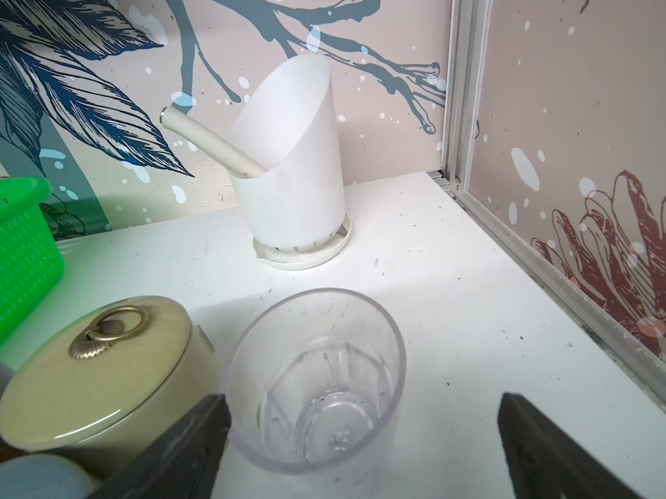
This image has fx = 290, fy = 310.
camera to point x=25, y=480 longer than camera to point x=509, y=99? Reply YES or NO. NO
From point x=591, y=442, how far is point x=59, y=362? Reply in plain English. 29.0cm
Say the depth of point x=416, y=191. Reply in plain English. That's 41.9cm.
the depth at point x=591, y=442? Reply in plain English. Roughly 15.9cm from the viewpoint.
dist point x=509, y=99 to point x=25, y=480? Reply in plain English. I get 48.9cm.
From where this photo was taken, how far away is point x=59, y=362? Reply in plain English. It's about 14.8cm away.
